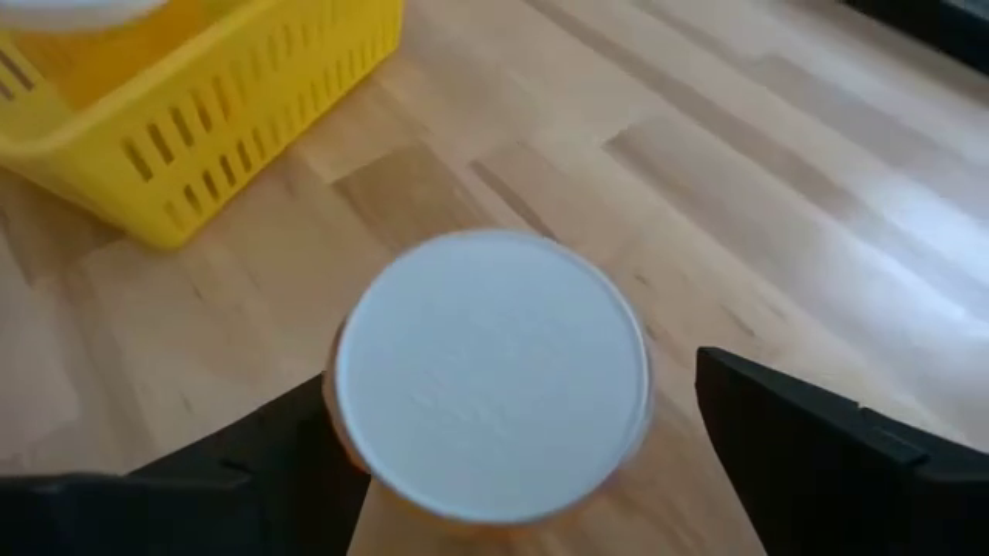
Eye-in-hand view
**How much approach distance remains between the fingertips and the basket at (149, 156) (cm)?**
The basket at (149, 156): 2.8 cm.

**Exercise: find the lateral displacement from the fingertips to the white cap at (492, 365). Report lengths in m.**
Roughly 0.012 m to the left.

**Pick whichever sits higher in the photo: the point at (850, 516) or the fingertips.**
The fingertips are higher in the photo.

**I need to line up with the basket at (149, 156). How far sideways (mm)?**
97 mm to the left, more or less.

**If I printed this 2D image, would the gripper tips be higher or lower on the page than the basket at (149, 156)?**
The gripper tips are lower in the 2D image.

